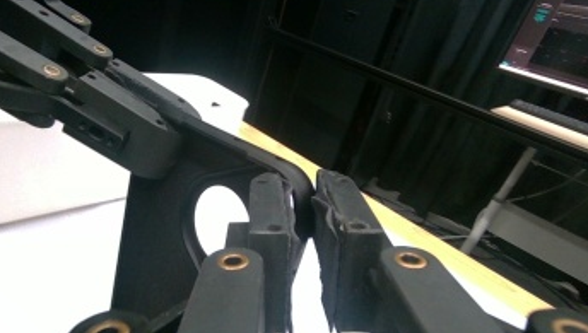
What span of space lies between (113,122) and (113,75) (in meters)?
0.033

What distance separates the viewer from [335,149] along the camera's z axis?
1657 mm

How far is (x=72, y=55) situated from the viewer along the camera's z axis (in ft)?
0.488

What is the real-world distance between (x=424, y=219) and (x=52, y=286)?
6.683ft

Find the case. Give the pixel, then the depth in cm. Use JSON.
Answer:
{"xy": [161, 231], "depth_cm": 14.0}

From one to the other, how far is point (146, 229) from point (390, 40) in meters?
1.492

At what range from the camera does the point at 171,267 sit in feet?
0.455

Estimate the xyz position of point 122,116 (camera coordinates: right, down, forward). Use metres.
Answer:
(-0.059, -0.017, 0.123)

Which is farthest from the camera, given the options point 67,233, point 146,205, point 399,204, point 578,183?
point 399,204

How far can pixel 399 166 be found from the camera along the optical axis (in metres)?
2.139

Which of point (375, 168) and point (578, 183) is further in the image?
point (375, 168)

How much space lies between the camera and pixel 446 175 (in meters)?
2.008

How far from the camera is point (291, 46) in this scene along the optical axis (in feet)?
4.454

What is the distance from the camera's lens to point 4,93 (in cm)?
10.6

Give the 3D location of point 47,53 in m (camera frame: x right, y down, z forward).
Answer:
(-0.101, -0.046, 0.144)

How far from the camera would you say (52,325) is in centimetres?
21.6

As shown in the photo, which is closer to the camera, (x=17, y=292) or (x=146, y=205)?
(x=146, y=205)

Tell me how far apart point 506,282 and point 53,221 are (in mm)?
503
